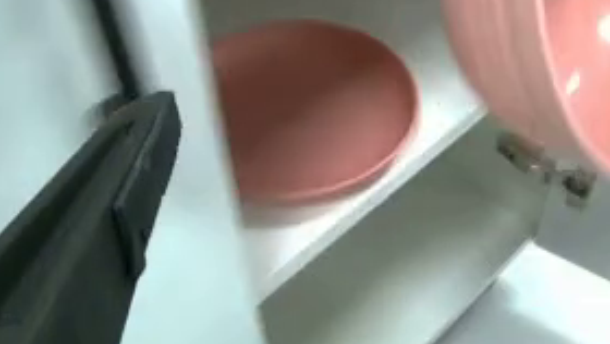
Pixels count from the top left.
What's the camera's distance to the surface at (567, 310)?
approximately 82.1 cm

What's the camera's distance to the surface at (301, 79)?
approximately 49.2 cm

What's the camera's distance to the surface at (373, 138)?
approximately 46.1 cm

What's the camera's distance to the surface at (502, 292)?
approximately 83.8 cm

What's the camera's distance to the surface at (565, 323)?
approximately 81.0 cm

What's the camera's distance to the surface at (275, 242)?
approximately 42.1 cm

